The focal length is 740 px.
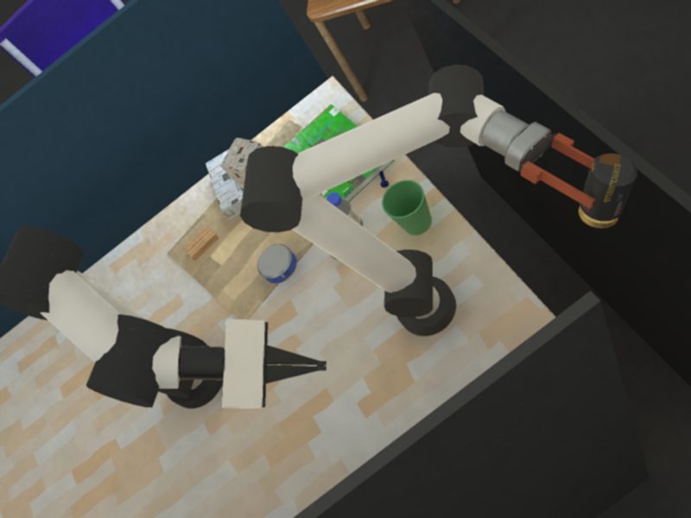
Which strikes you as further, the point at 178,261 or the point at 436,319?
the point at 178,261

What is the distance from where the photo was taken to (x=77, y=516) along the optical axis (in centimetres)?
157.3

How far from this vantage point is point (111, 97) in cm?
183.9

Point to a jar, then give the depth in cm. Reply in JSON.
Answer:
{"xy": [607, 189], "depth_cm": 103.3}

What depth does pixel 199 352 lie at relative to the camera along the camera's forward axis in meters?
1.159

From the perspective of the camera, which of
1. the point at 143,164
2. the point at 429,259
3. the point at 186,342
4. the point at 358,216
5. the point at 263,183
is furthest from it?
the point at 143,164

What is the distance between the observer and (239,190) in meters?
1.765

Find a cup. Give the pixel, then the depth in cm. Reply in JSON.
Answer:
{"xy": [406, 203], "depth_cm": 156.4}

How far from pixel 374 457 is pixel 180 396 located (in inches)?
25.51

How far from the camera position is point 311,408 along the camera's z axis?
147.0 cm

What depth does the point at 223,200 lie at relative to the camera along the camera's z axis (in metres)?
1.770

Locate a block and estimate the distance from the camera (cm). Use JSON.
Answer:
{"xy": [201, 243], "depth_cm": 176.0}

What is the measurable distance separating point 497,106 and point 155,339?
63.5 centimetres

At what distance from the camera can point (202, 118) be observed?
2.014m

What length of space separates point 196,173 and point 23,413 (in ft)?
2.588

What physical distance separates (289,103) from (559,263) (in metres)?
0.933

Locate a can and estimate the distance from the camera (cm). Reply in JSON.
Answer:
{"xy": [276, 263], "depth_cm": 162.2}

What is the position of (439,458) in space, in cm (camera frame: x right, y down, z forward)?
(13.7, 29.3, 109.0)

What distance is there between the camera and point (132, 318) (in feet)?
3.719

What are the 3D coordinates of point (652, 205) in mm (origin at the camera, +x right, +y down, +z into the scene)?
(537, -93, 1301)

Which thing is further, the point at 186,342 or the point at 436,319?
the point at 186,342
